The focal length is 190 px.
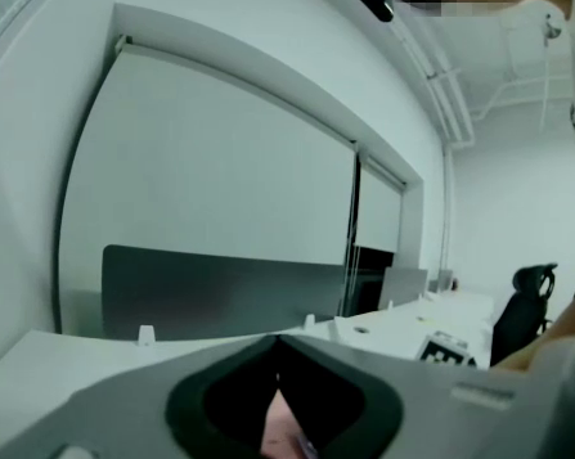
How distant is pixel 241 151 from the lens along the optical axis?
28.91 inches

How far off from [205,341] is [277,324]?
24.2cm

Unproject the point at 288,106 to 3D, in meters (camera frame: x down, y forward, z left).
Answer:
(-0.612, 0.880, -0.016)

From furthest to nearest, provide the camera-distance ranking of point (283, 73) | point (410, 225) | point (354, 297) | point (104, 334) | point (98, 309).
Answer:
point (410, 225)
point (354, 297)
point (283, 73)
point (98, 309)
point (104, 334)

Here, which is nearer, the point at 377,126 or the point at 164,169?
the point at 164,169

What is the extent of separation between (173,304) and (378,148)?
1.43m

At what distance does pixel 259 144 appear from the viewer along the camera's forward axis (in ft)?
2.57

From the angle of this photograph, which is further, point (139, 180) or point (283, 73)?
point (283, 73)

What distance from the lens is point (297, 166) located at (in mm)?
908

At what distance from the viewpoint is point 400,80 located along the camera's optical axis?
1508mm

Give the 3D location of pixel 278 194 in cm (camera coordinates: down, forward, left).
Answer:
(-15.2, 84.1, 3.8)

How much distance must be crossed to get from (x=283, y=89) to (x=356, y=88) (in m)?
0.49

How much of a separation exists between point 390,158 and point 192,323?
156.5 centimetres

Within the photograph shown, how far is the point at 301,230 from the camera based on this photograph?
3.031 ft

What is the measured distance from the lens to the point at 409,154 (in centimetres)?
140.2

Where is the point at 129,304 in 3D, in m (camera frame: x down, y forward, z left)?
(0.175, 0.352, 0.371)

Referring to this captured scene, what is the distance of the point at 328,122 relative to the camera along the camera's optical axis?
1043mm

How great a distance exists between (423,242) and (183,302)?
74.11 inches

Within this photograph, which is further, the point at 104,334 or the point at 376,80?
the point at 376,80

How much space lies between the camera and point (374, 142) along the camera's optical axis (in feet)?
3.86

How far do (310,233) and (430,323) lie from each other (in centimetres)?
80.7

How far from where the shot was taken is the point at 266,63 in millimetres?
680

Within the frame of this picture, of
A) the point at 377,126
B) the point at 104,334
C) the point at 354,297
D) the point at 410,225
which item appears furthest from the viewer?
the point at 410,225
